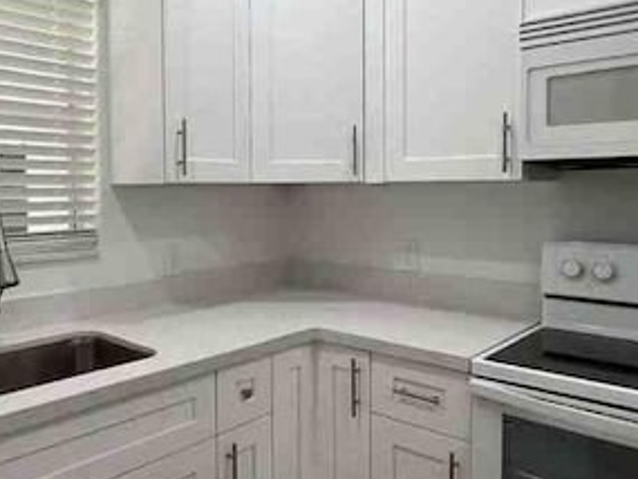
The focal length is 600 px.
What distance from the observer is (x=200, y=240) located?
2.42 meters

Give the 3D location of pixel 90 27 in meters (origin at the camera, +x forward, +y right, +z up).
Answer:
(1.93, -0.80, 0.74)

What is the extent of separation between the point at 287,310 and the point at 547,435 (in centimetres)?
98

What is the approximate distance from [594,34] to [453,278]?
3.34 ft

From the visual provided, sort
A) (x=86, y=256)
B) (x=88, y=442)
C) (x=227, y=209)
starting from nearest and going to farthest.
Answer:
(x=88, y=442), (x=86, y=256), (x=227, y=209)

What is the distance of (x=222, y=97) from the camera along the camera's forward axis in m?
2.04

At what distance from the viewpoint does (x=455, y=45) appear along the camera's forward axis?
1981 mm

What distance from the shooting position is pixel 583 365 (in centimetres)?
164

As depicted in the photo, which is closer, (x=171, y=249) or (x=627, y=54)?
(x=627, y=54)

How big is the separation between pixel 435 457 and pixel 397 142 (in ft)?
3.34

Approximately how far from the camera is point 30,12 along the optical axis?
1.75m

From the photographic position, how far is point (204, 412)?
1.63 m

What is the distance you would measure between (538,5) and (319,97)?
766 mm

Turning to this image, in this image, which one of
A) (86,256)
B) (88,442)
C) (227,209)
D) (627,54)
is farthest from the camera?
(227,209)

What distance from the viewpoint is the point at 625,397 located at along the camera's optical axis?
1458 millimetres

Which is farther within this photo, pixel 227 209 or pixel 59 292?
pixel 227 209

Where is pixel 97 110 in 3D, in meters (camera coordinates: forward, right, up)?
(1.97, -0.79, 0.45)

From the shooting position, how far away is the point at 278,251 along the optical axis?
2.84 m

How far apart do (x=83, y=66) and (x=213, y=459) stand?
4.39ft

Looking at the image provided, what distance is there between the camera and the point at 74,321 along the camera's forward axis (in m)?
1.93

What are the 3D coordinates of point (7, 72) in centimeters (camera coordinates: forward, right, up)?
(171, -98, 52)

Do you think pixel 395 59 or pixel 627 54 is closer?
pixel 627 54

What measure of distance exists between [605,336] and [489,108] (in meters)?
0.76
